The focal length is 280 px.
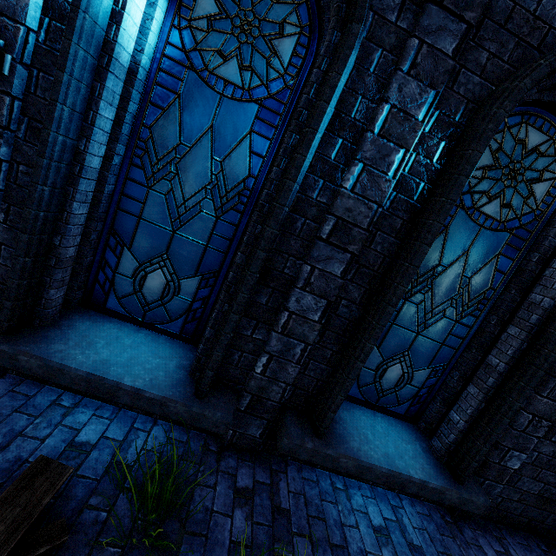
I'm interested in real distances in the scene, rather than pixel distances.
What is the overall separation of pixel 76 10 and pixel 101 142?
0.80m

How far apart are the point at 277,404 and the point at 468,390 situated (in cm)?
221

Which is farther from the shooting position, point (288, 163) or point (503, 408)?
point (503, 408)

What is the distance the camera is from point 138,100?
2.54m

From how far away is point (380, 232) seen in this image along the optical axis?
2578 mm

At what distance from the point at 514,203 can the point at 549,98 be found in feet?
3.18

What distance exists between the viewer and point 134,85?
242cm

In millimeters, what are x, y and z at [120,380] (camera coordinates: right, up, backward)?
(-1374, -897, -2422)

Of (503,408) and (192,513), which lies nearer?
(192,513)

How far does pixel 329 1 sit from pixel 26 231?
10.2 ft

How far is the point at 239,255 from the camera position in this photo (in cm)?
250

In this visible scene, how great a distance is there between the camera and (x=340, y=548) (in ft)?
8.22

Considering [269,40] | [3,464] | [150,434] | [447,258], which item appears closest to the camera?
[3,464]

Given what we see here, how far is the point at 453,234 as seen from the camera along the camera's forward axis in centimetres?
304

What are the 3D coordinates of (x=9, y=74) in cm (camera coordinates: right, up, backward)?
(-199, 151, -206)

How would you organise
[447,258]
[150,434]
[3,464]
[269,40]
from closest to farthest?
1. [3,464]
2. [269,40]
3. [150,434]
4. [447,258]

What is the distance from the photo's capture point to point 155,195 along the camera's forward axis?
2.76m

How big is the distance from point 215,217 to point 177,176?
526 mm

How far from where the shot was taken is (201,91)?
256cm

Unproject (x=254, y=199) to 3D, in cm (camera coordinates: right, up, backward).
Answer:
(-24, 80, -282)

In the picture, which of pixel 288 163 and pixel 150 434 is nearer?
pixel 288 163

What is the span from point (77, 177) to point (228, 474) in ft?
9.84

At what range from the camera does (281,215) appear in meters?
2.22
